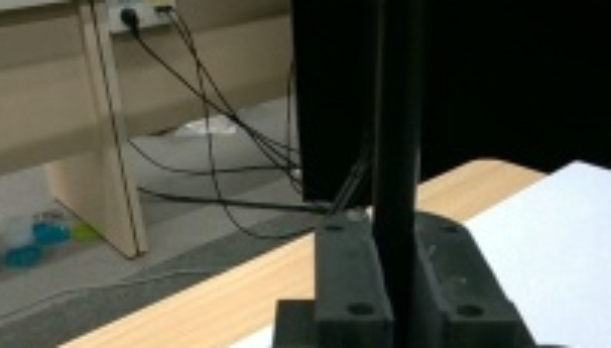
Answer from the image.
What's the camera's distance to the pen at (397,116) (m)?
0.1

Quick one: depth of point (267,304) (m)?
0.4

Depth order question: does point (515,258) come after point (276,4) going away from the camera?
No

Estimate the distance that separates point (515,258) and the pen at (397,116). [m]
0.4

